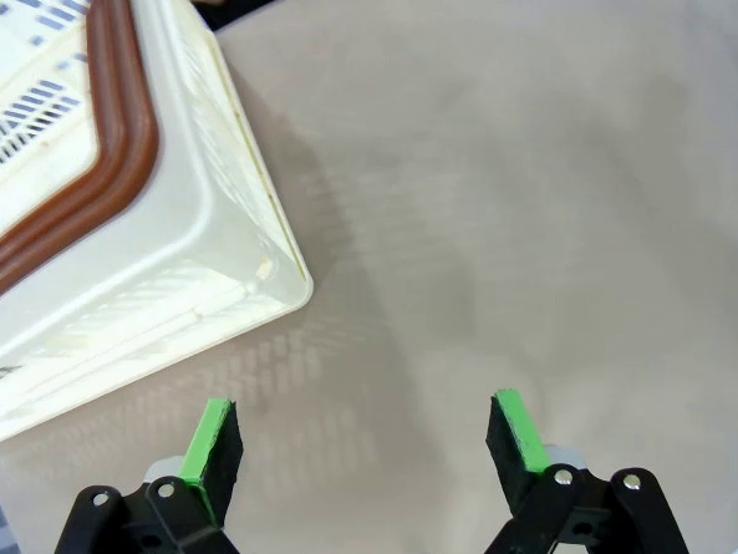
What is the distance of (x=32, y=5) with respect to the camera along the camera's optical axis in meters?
0.203

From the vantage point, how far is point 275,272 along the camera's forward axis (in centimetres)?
21.7

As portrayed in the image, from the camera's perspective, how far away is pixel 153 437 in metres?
0.286

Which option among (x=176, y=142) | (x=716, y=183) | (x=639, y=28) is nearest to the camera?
(x=176, y=142)

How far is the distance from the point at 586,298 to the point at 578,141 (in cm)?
11.5

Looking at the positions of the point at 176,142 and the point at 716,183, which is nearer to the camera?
the point at 176,142

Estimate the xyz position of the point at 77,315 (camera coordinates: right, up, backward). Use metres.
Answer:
(-0.100, -0.013, -0.132)

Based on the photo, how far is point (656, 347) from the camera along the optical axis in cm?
26.6

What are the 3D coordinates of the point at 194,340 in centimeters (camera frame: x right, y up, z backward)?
(-10.6, -3.9, -26.0)

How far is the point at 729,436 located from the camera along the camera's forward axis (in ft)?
0.811

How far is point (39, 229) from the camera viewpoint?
0.308 feet

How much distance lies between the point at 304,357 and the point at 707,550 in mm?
352

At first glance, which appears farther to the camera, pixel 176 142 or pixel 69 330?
pixel 69 330

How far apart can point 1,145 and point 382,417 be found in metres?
0.400

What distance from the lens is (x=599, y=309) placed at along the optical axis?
27.5 centimetres

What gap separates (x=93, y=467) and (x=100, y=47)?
315 millimetres

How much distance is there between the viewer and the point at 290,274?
249mm

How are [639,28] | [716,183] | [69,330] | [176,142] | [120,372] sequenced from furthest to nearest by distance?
[639,28] → [716,183] → [120,372] → [69,330] → [176,142]

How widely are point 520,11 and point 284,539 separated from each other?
1.459ft

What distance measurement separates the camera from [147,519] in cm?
8.5

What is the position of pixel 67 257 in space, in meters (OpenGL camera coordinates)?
(-0.080, 0.005, -0.101)

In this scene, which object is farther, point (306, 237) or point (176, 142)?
point (306, 237)

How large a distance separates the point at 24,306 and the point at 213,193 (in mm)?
70
